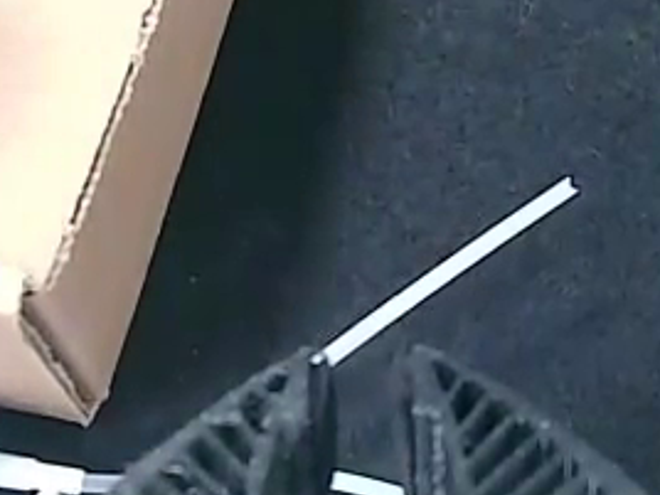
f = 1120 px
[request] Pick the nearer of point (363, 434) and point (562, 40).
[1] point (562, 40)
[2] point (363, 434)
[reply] 2
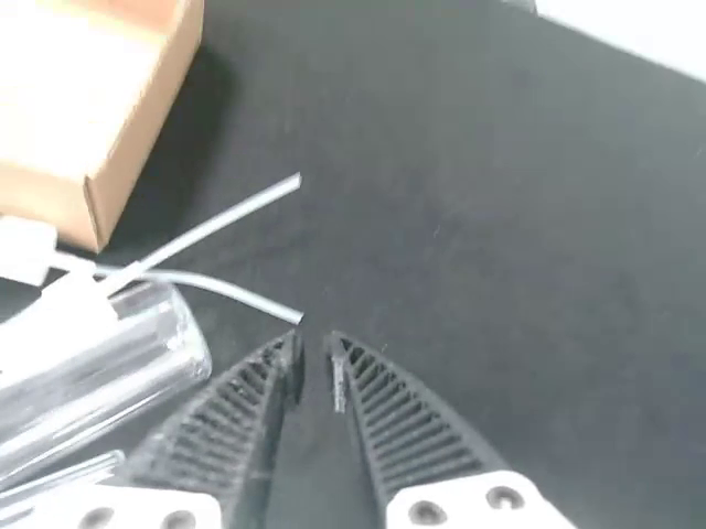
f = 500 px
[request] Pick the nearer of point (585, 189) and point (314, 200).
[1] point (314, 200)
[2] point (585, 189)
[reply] 1
